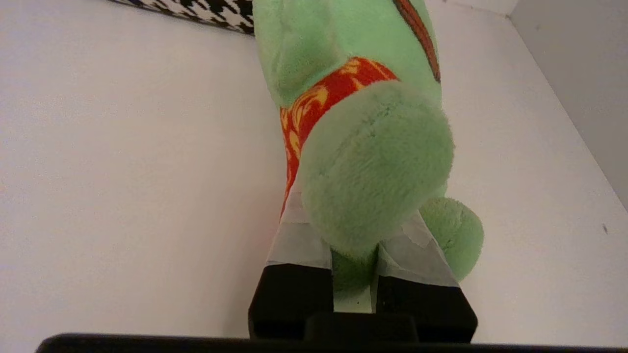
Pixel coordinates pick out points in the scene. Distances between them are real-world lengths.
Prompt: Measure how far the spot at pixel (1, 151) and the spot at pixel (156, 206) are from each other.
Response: About 8.7 centimeters apart.

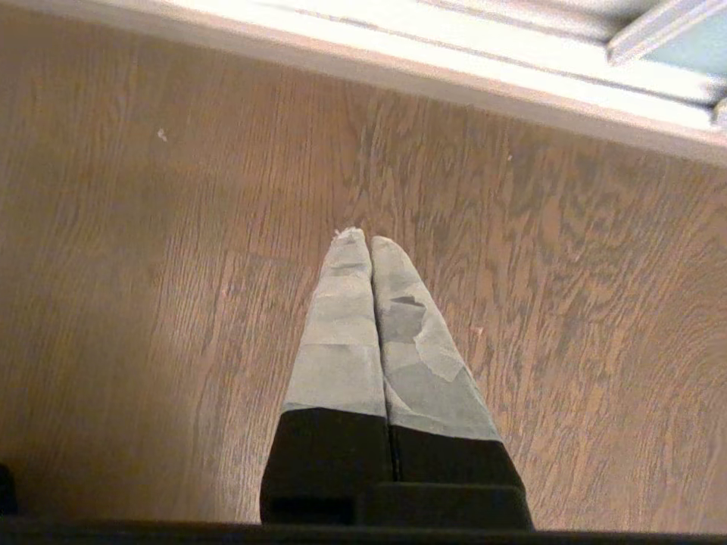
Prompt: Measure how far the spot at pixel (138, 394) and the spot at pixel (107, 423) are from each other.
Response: About 5.0 centimeters apart.

